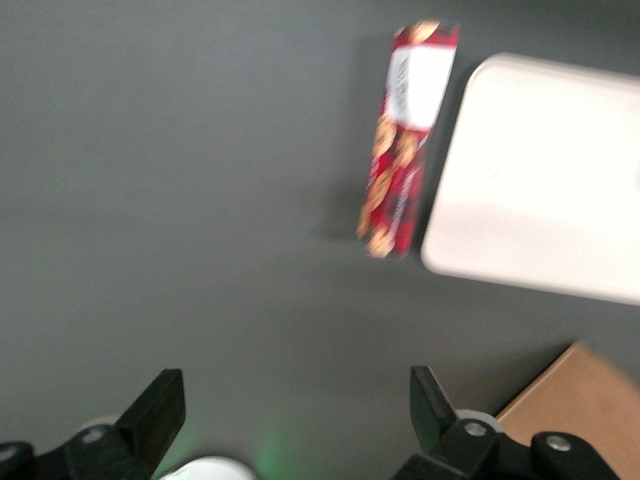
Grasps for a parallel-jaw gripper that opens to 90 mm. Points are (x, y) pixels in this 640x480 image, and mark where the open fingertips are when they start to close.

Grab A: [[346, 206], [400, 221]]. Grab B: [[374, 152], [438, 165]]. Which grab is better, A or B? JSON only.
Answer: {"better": "B", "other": "finger_hits_object"}

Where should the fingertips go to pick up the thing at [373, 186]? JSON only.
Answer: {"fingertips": [[372, 162], [436, 172]]}

